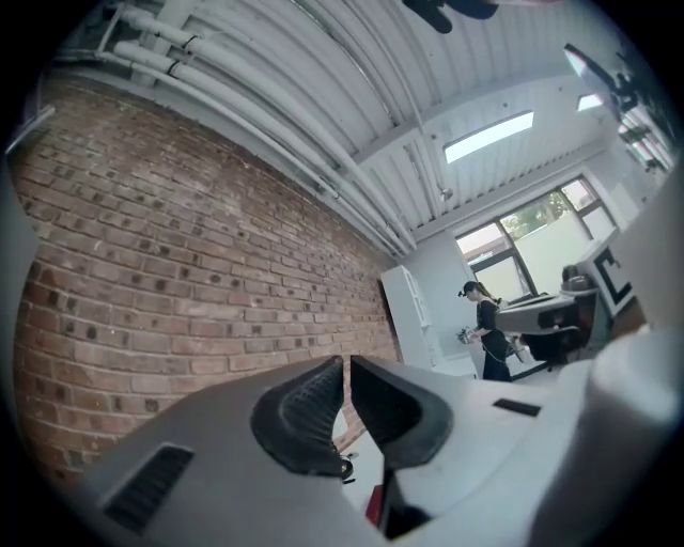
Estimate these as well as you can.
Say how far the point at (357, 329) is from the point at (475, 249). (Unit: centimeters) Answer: 264.3 cm
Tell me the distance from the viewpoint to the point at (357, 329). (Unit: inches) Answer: 42.6 in
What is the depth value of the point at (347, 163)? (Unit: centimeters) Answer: 111.9 cm
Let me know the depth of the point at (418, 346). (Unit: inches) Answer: 50.8 in
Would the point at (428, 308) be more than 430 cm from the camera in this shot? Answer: Nope
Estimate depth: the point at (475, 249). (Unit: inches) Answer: 91.5 in
